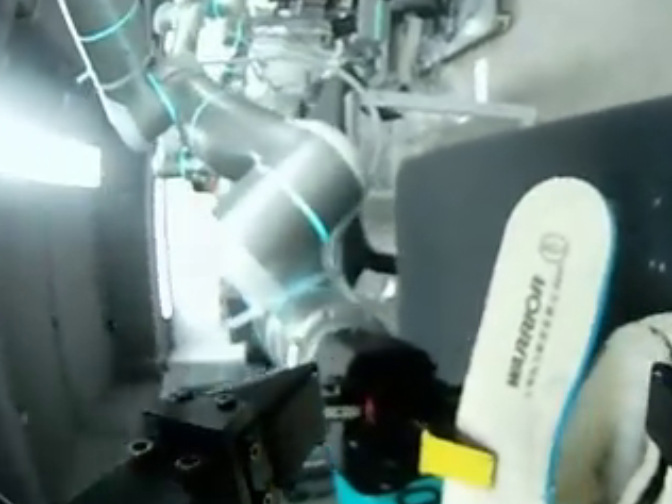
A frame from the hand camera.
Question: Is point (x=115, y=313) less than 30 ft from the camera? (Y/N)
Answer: Y.

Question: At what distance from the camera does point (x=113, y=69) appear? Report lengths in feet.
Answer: 1.8

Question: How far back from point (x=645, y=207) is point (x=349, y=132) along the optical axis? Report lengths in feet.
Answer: 3.5

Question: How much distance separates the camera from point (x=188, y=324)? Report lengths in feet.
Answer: 15.7

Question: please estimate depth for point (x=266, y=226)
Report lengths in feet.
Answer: 1.3

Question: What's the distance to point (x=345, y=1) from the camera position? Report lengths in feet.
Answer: 10.9

